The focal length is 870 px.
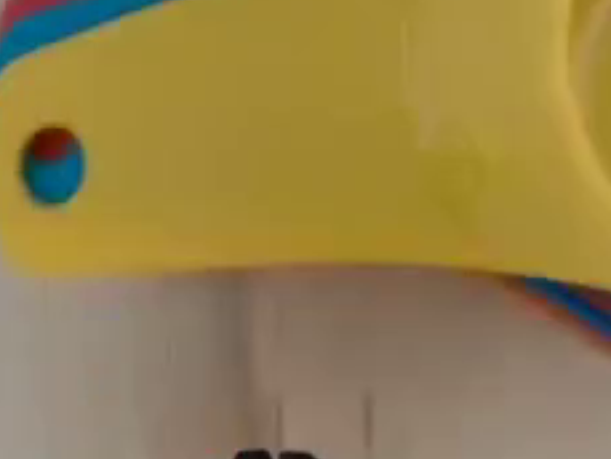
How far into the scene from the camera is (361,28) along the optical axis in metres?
0.099

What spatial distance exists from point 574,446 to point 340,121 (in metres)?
0.092

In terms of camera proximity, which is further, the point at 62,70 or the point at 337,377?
the point at 337,377

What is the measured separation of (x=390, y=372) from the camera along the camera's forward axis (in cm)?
16.2

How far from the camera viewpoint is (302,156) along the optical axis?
10.0cm

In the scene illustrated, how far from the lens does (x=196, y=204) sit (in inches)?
4.04

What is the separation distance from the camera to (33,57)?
0.107m

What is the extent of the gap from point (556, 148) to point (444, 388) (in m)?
0.075

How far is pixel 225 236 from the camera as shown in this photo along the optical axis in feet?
0.337

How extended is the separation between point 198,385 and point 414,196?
7.8 centimetres

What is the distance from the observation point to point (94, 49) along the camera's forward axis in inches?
4.13

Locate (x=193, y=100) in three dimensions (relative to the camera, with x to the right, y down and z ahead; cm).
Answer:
(-1.3, -1.5, 10.2)

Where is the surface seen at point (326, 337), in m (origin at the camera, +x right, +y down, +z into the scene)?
(0.004, 0.020, 0.163)

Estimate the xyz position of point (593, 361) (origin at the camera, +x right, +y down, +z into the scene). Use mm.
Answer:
(52, 24, 162)

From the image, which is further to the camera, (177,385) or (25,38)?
(177,385)

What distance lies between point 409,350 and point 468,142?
0.072 metres

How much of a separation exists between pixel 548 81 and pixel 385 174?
1.9cm

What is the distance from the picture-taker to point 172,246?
4.10 inches

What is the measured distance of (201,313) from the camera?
163mm

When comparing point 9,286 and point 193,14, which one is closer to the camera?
point 193,14

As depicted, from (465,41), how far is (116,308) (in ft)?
0.298
